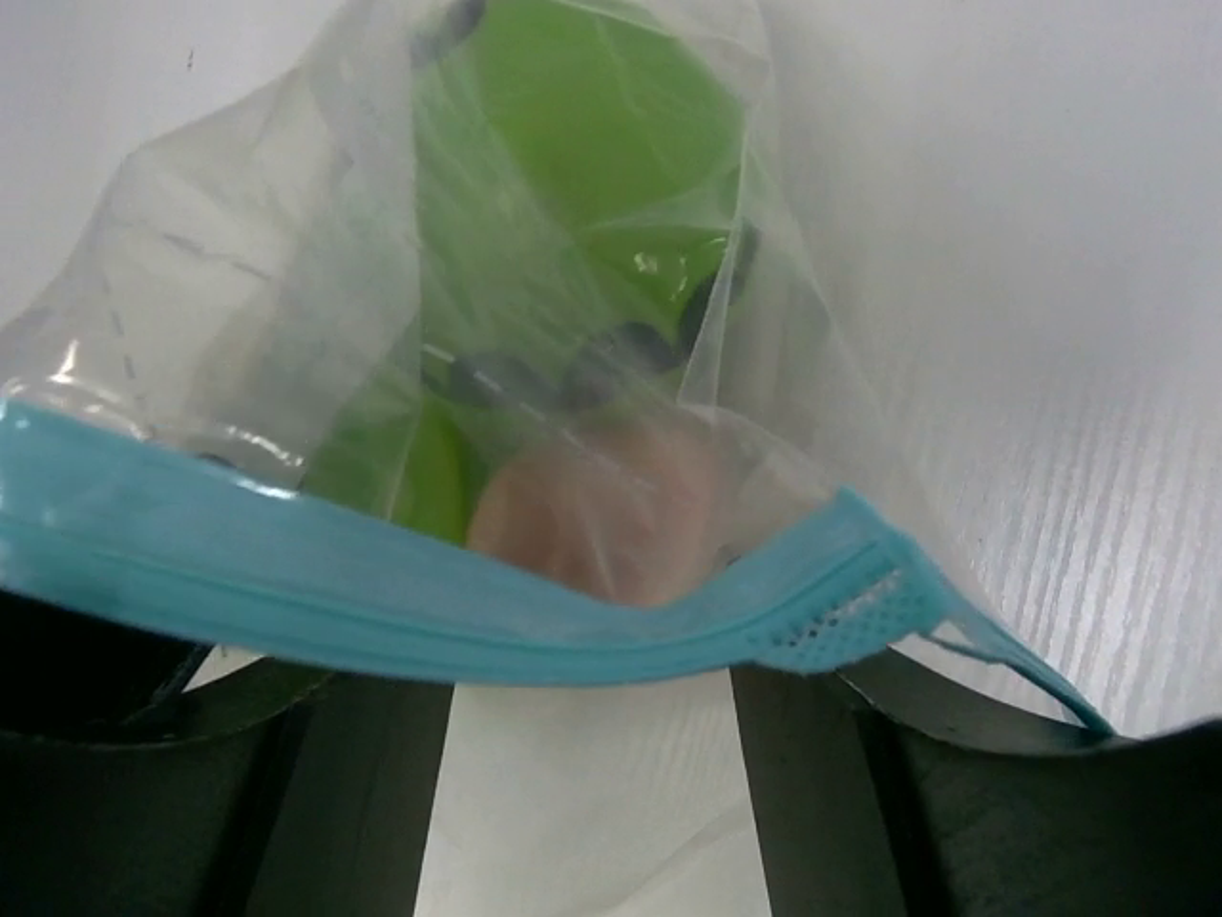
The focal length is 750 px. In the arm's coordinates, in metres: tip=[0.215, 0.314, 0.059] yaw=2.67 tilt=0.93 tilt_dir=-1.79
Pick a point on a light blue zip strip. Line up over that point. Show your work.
Light blue zip strip: at (134, 533)
Spot straight below the gripper: (649, 546)
Error right in the picture ≈ -0.020 m
Error up in the picture ≈ 0.012 m
Picture right, in the arm's axes = (cos(yaw), sin(yaw)) = (cos(2.67), sin(2.67)) = (-0.891, 0.454)
Picture up, in the arm's axes = (-sin(yaw), cos(yaw)) = (-0.454, -0.891)
Move = error right × picture right + error up × picture up = -0.020 × (-0.891, 0.454) + 0.012 × (-0.454, -0.891) = (0.012, -0.020) m
New position = tip + move = (0.215, 0.314) + (0.012, -0.020) = (0.227, 0.294) m
Length of the move = √(0.012² + (-0.020)²) = 0.023 m
Lined up to begin with (within 0.02 m)? 0.023 ≥ 0.02, so no
